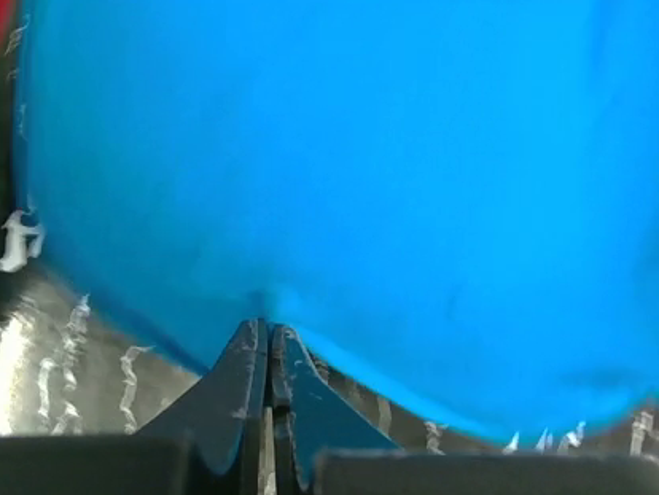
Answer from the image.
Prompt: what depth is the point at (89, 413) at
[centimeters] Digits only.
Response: 24.4

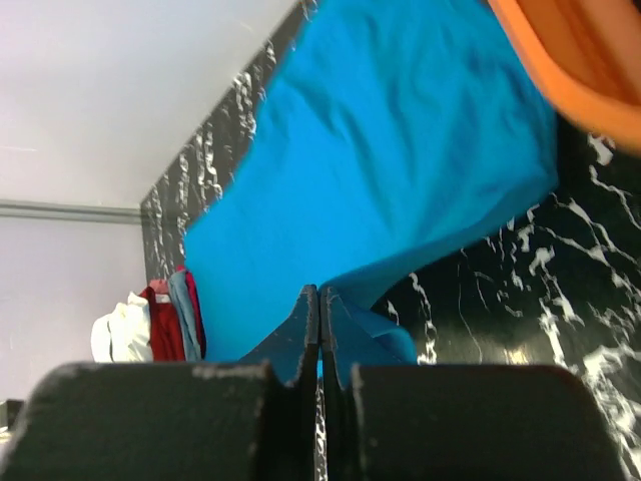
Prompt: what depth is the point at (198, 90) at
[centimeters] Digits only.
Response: 63.8

